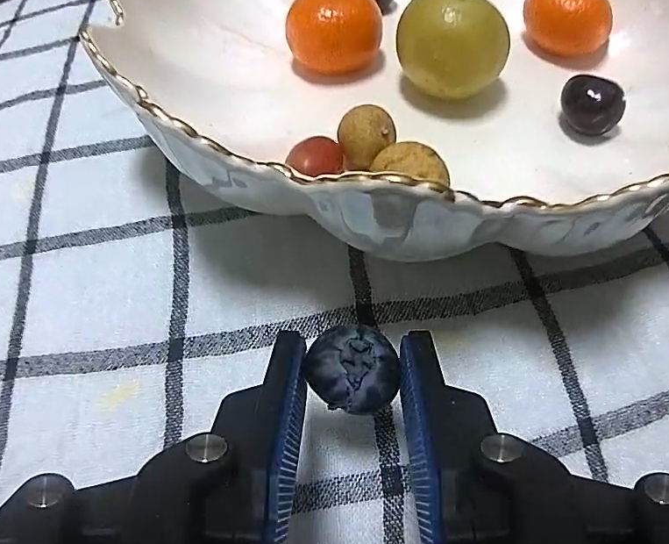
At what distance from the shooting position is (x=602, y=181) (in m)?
0.19

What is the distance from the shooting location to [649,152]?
18.5cm

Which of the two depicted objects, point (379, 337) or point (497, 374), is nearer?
point (379, 337)

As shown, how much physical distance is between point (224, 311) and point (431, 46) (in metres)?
0.12

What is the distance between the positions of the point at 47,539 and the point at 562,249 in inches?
5.42

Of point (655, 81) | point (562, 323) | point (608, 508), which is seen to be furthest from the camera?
point (655, 81)

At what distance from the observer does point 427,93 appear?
22.1 centimetres

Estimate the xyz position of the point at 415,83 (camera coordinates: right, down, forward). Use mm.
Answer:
(36, -83, 228)

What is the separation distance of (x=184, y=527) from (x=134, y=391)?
0.10 m

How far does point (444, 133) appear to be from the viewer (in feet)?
0.69

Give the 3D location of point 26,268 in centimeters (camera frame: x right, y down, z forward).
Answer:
(-11.6, 0.2, 18.1)

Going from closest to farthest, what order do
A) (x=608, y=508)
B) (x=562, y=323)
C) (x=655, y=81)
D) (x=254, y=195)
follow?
(x=608, y=508) < (x=254, y=195) < (x=562, y=323) < (x=655, y=81)

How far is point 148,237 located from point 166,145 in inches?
2.44

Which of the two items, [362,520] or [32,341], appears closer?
[362,520]

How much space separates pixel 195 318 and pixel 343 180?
0.08 meters

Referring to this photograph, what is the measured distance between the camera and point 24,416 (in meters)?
0.15

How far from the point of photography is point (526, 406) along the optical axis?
0.15 meters

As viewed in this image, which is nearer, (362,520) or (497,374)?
(362,520)

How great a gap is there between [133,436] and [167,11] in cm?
17.9

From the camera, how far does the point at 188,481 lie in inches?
2.88

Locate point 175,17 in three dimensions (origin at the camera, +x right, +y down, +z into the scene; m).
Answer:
(-0.074, -0.114, 0.219)

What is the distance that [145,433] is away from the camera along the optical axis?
5.83 inches

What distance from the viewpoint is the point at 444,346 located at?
16.4 centimetres
